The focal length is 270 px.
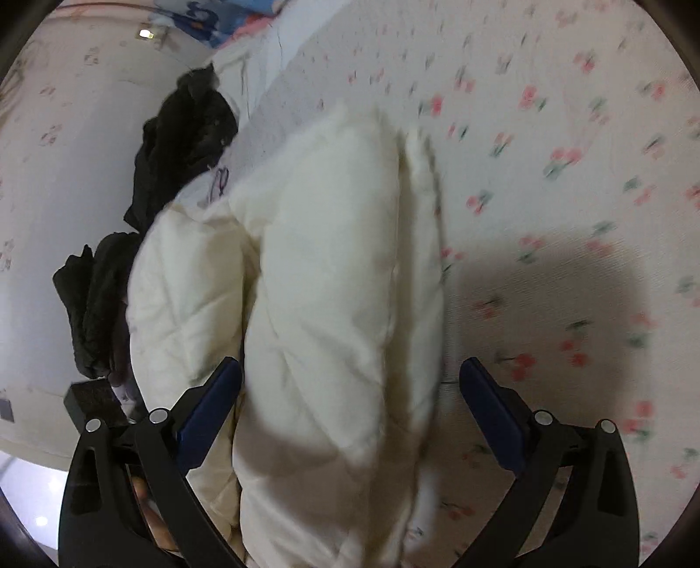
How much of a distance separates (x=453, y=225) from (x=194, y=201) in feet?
2.130

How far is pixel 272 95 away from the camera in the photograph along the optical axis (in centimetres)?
41.4

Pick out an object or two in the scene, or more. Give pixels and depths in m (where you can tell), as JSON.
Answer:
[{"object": "jacket", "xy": [333, 284]}, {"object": "sheet", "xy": [547, 175], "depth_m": 0.091}]

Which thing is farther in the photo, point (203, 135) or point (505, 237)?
point (203, 135)

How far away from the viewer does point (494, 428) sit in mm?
74

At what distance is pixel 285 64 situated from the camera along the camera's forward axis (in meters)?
0.395

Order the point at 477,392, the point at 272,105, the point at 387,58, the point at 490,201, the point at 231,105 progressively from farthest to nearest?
the point at 231,105
the point at 272,105
the point at 387,58
the point at 490,201
the point at 477,392

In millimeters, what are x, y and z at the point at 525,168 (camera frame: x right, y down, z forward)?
(84, -56, 100)

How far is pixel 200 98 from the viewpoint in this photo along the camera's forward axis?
535 mm

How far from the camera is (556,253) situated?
0.090 meters

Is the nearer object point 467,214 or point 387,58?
point 467,214

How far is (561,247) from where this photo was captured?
3.47 inches

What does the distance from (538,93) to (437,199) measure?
9.0 cm

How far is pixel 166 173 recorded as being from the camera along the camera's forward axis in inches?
22.43

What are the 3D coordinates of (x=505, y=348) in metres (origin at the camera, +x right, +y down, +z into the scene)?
(0.071, 0.029, 0.106)

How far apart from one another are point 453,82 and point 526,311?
147 millimetres

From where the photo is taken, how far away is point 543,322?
0.094m

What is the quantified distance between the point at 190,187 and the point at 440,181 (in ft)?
2.350
